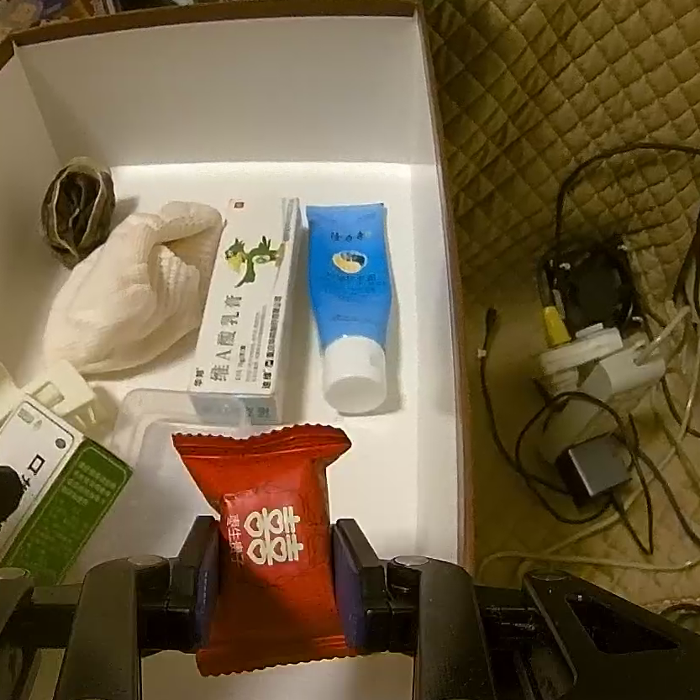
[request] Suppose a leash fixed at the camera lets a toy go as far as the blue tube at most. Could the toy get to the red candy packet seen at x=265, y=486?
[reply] Yes
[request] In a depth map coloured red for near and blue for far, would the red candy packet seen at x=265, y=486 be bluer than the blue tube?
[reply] No
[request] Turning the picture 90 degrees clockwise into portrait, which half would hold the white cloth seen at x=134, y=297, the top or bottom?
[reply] Top
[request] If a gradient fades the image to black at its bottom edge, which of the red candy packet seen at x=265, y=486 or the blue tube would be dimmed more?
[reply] The red candy packet
